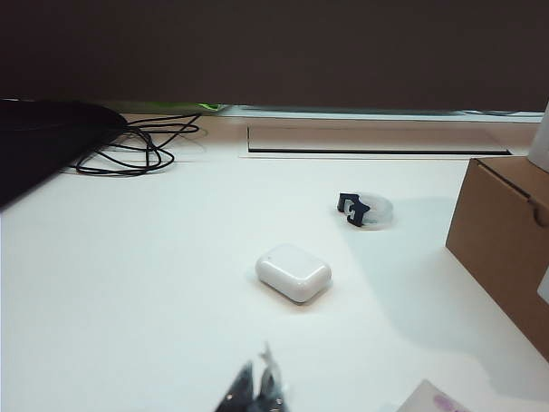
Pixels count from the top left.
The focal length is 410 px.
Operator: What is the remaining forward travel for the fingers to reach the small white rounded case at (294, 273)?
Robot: 186 millimeters
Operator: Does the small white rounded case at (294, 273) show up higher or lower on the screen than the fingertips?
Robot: higher
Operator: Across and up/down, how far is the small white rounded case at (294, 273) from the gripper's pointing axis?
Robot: right 5 millimeters / down 107 millimeters
